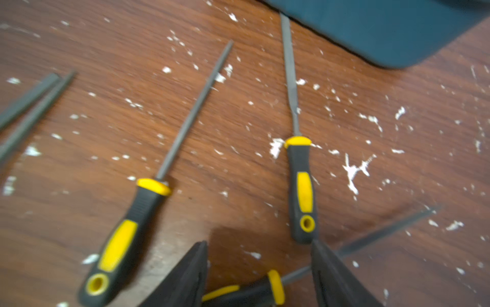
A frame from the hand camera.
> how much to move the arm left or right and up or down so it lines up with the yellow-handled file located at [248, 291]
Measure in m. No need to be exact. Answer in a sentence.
The end effector points straight at the yellow-handled file located at [248, 291] after shifting 0.00 m left and 0.02 m down.
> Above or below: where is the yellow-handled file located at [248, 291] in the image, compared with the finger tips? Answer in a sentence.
The yellow-handled file located at [248, 291] appears below the finger tips in the image.
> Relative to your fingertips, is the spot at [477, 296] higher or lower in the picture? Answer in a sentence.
The spot at [477, 296] is lower in the picture.
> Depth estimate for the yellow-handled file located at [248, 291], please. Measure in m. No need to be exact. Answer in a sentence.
The scene depth at the yellow-handled file located at [248, 291] is 0.09 m.
